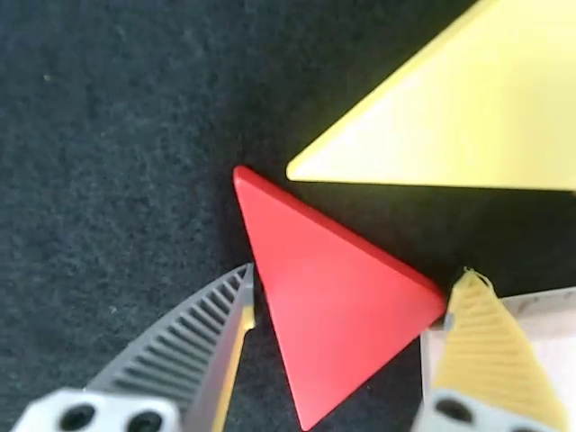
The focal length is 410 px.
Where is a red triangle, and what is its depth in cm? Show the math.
Location: (324, 306)
Endpoints: (266, 300), (402, 262)
Apparent size = √((402 - 266)² + (300 - 262)²) = 141 px
Physical size ≈ 3.6 cm
Distance = focal length · physical size / apparent size = 410 · 3.6 / 141 = 10.5 cm
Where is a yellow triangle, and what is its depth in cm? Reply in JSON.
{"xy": [467, 117], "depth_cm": 7.5}
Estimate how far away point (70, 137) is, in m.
0.094
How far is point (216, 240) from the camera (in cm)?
10.8
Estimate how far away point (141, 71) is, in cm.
8.6
